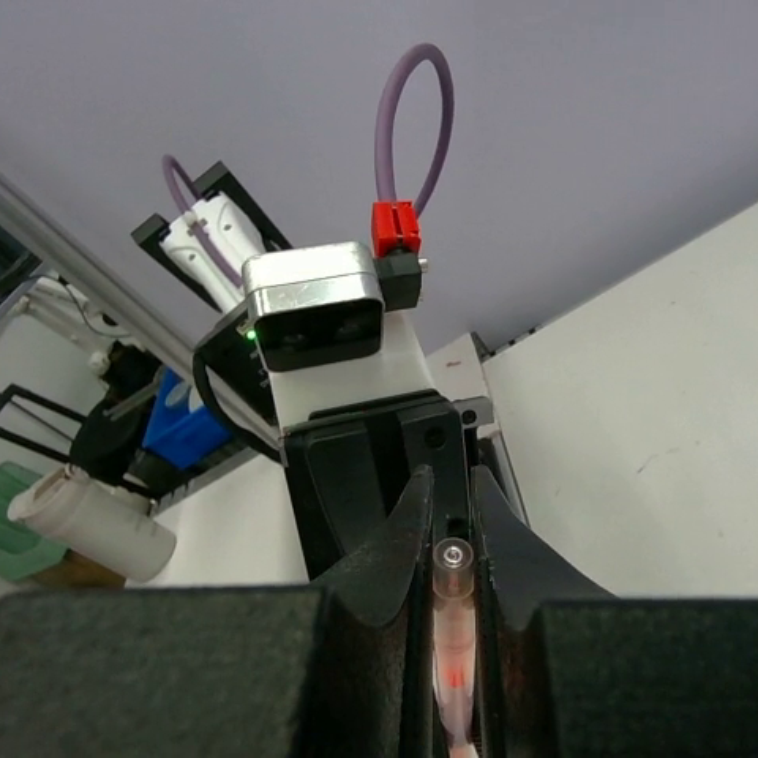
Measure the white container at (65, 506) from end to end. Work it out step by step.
Actual span: about 19.0 cm
Edge pixels: (30, 488), (167, 556)
Apparent span = sqrt((167 - 30)^2 + (556 - 488)^2) = 153 px
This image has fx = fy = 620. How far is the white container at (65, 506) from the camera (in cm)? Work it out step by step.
Depth = focal length * actual span / apparent span = 620 * 19.0 / 153 = 77.0 cm
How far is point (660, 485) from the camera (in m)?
0.543
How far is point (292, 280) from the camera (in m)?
0.193
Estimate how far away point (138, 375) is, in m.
1.412
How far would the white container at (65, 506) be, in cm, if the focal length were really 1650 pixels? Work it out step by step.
Depth = focal length * actual span / apparent span = 1650 * 19.0 / 153 = 204.9 cm
